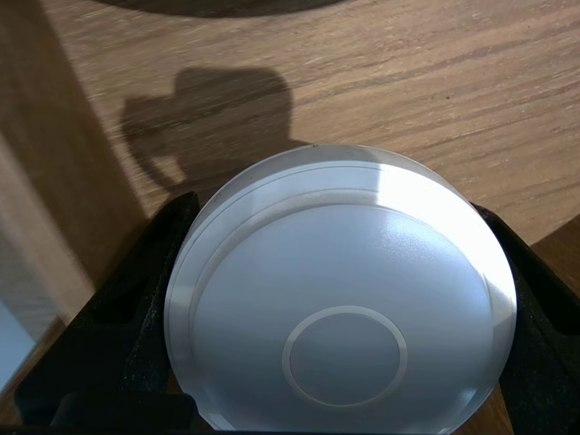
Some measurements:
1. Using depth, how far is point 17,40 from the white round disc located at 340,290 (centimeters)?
The distance is about 13.4 centimeters.
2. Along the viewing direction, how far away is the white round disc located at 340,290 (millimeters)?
76 millimeters or so.
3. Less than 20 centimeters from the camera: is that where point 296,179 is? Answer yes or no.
Yes
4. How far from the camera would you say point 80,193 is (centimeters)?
Point 80,193 sits about 14.1 centimeters away.
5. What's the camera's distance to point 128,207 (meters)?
It's 0.174 meters away.
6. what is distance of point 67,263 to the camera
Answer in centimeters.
It's roughly 12.5 centimeters from the lens.
